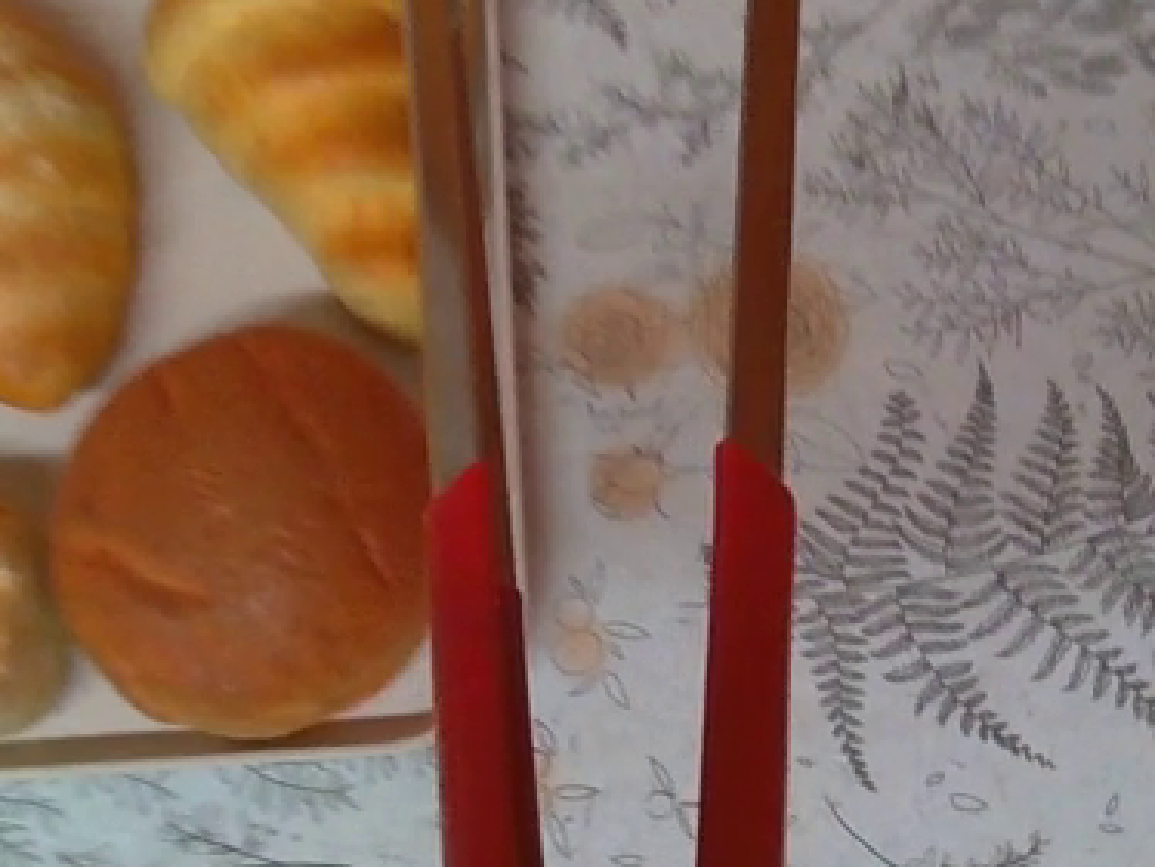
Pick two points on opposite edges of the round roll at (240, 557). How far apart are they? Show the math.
True size ≈ 9.1 cm
Edges: (240, 328), (240, 735)
Size in pixels = 735 - 328 = 407 px
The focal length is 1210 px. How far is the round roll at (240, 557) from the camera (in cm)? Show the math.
Depth = focal length * true size / size in pixels = 1210 * 9.1 / 407 = 27.1 cm
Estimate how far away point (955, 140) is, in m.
0.321
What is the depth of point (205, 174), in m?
0.323
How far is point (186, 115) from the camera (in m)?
0.304
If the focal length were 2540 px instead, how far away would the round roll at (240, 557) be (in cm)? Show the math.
Depth = focal length * true size / size in pixels = 2540 * 9.1 / 407 = 56.8 cm
